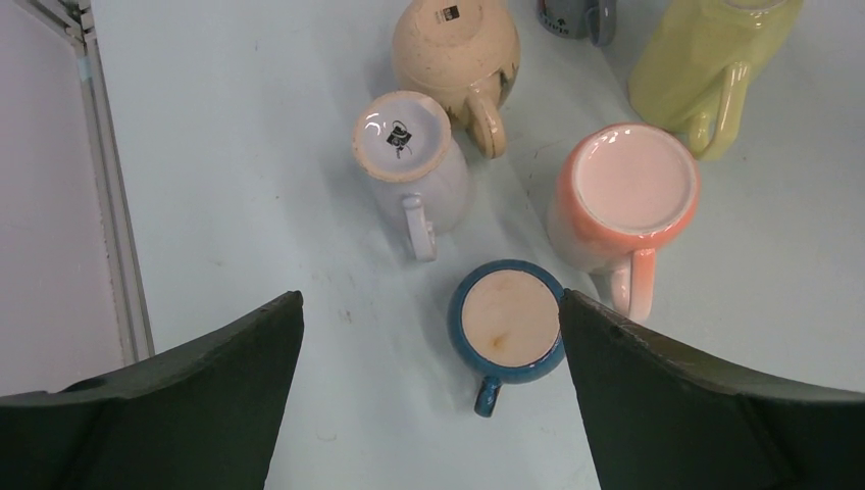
A person stands across from the camera looking straight at it. To that person, is the yellow-green mug at (719, 38) on the left or right side of the blue mug at (503, 313)? Answer: left
If this photo were rotated 90 degrees clockwise, would the blue mug at (503, 313) be below or above the yellow-green mug at (719, 38)? Answer: above
To drag a selection box from the center of the yellow-green mug at (719, 38) to the center of the blue mug at (503, 313) in top-origin pixel coordinates, would the y displacement be negative or positive? Answer: positive
